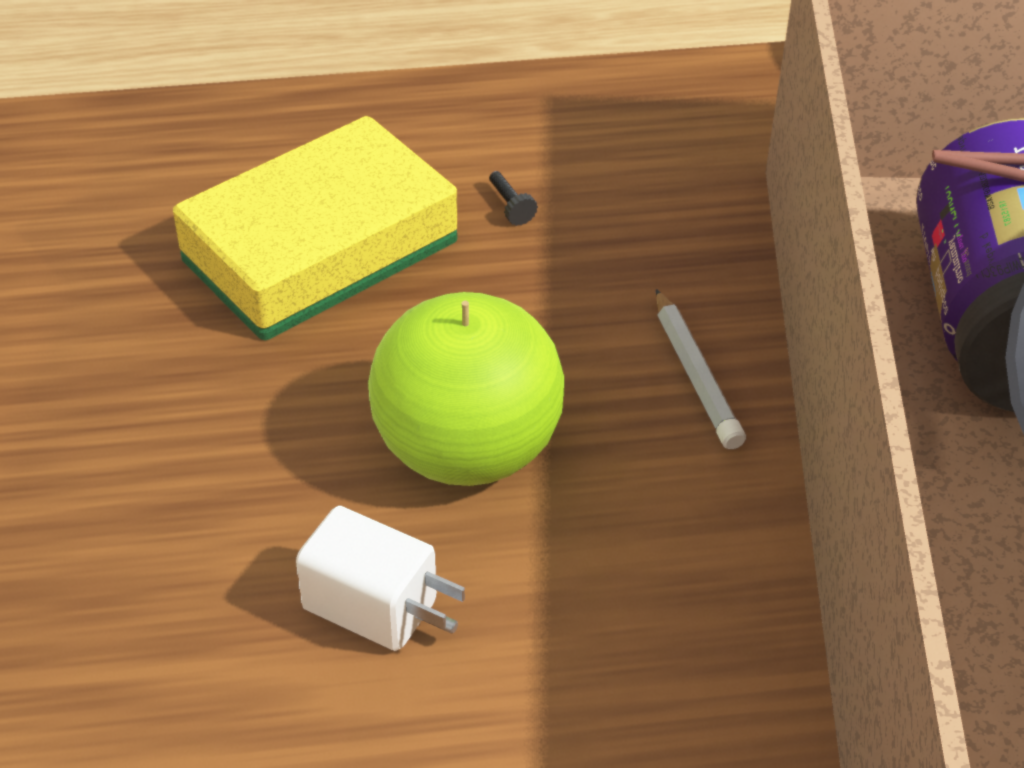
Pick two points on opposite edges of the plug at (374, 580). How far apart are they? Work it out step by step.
Physical size ≈ 5.0 cm
Opposite edges: (302, 547), (430, 606)
Size in the image = √((430 - 302)² + (606 - 547)²) = 141 px
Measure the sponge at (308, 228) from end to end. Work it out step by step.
Physical size ≈ 10.6 cm
Opposite edges: (203, 281), (431, 167)
Size in the image = √((431 - 203)² + (281 - 167)²) = 255 px
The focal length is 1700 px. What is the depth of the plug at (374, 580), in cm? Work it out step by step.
Distance = focal length × physical size / size in the image = 1700 × 5.0 / 141 = 60.3 cm
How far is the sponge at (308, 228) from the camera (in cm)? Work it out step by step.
Distance = focal length × physical size / size in the image = 1700 × 10.6 / 255 = 70.7 cm
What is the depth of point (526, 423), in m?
0.60
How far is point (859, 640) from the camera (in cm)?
52.6
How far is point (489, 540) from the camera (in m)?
0.62
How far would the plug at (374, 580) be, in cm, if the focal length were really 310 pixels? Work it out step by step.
Distance = focal length × physical size / size in the image = 310 × 5.0 / 141 = 11.0 cm
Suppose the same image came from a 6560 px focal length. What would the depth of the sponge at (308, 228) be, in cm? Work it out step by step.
Distance = focal length × physical size / size in the image = 6560 × 10.6 / 255 = 272.7 cm
